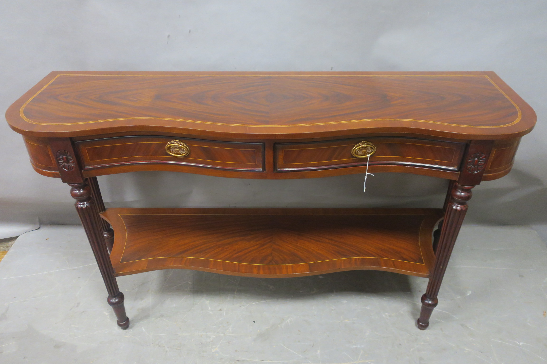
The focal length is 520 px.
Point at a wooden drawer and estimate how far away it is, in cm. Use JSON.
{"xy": [380, 156], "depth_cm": 143.8}
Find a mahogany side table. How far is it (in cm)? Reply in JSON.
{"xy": [270, 148], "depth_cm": 139.2}
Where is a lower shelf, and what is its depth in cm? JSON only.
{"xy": [274, 240], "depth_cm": 180.4}
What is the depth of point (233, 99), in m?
1.50
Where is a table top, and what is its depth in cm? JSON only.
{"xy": [274, 105], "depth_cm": 146.5}
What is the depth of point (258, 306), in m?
1.86
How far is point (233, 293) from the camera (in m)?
1.92
